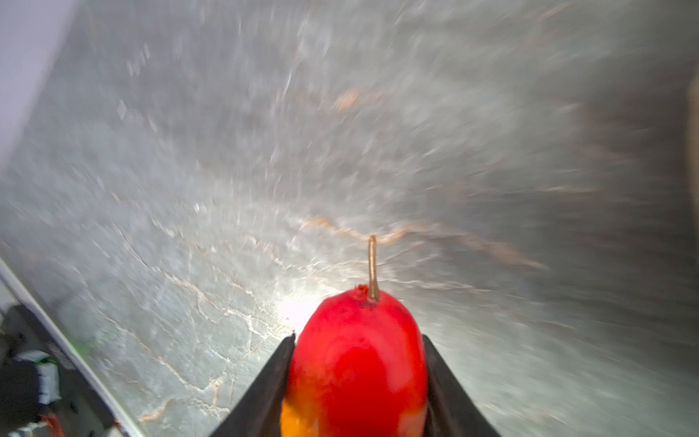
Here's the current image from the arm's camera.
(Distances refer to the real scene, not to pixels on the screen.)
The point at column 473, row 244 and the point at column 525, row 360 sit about 8 centimeters from each other.
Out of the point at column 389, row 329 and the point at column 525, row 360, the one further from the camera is the point at column 525, row 360.
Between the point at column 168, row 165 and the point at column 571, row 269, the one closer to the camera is the point at column 571, row 269.
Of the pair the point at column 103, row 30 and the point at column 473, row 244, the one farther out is the point at column 103, row 30.
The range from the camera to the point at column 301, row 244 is 21 centimeters.
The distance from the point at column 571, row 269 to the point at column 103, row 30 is 55 centimeters.
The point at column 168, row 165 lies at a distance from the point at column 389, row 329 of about 29 centimeters.
